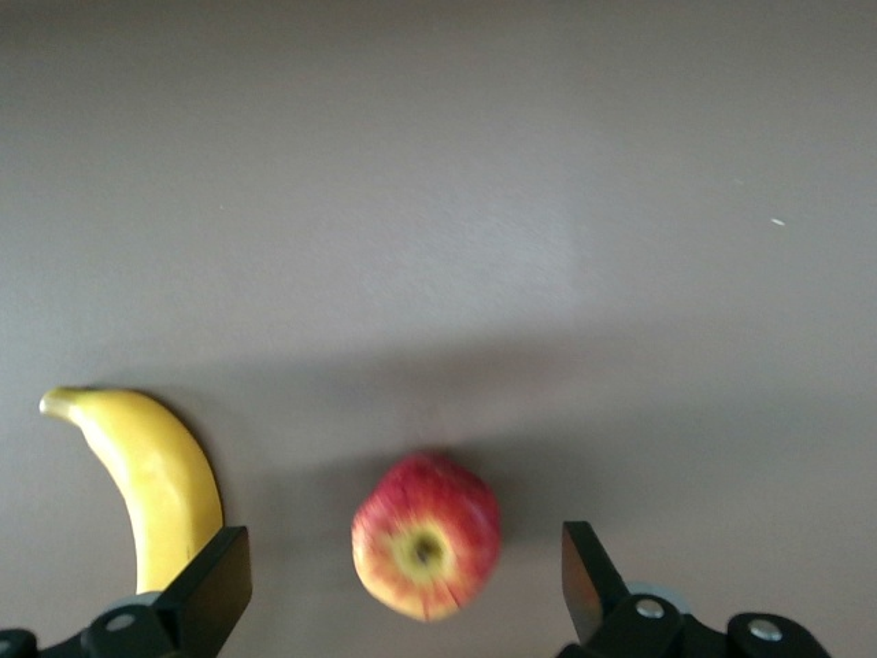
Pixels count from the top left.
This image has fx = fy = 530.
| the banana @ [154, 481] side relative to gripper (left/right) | Left |
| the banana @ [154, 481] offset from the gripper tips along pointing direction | 100 mm |
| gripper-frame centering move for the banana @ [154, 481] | Left 136 mm, down 21 mm |
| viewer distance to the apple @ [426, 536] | 238 mm |
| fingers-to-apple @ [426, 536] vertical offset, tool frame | Down 34 mm |
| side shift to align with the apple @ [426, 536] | Right 3 mm |
